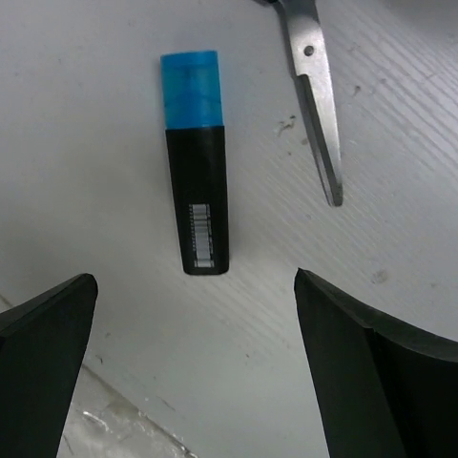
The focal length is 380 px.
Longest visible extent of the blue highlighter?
10.3cm
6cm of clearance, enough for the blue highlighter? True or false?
True
